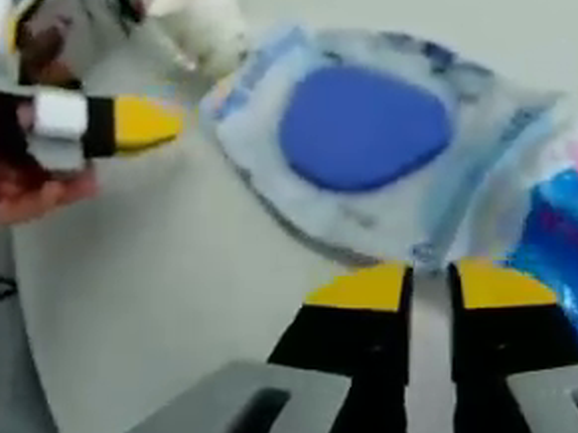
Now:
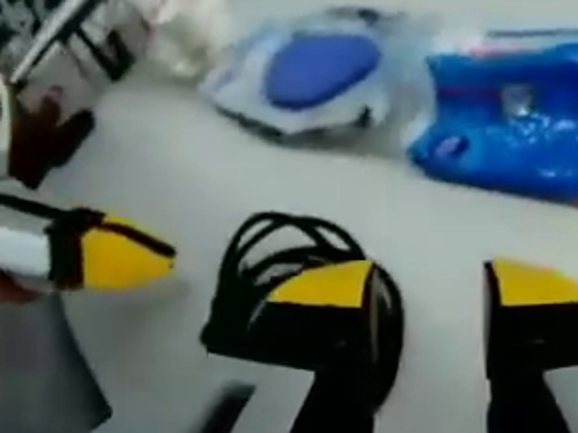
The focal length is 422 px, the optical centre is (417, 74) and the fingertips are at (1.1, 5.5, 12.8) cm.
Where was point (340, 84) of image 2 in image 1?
[385, 176]
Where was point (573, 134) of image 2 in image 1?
out of view
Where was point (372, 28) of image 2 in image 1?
[441, 80]
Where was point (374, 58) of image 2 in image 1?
[442, 142]
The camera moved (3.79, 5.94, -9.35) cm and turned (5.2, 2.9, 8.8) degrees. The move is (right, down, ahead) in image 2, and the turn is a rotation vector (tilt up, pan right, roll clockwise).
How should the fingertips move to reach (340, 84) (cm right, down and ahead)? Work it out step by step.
Match in image 1: (385, 176)
Lens distortion: small
Without the rotation = (385, 176) rotated by (-5.2, -2.9, -8.8) degrees = (382, 223)
Parallax in y = 223 - 84 = 139 px
Pixels from centre = 223 - 74 = 149 px
Depth = (focal length · move down - pixels from centre · move ahead) / parallax = (422 · 5.94 - 149 · (-9.35)) / 139 = (2506.68 - (-1393.15)) / 139 = 3899.83 / 139 = 28.1 cm
Right of the camera = (x - centre x) · depth / focal length = (340 - 417) · 28.1 / 422 = -5.1 cm
Down from the camera = (y - centre y) · depth / focal length = (84 - 74) · 28.1 / 422 = 0.7 cm
Offset = (right, down, depth) - fingertips = (-5.1, 0.7, 28.1) - (1.1, 5.5, 12.8) = (-6.2, -4.8, 15.3) cm
Between the fingers? no
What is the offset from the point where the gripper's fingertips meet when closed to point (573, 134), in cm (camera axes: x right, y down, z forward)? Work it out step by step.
Match in image 1: out of view, so can't triangulate
Estimated depth ≈ 18.6 cm
Right of the camera ≈ 7.2 cm
Down from the camera ≈ 2.8 cm
Offset = (right, down, depth) - fingertips = (7.2, 2.8, 18.6) - (1.1, 5.5, 12.8) = (6.1, -2.7, 5.8) cm
Between the fingers? no
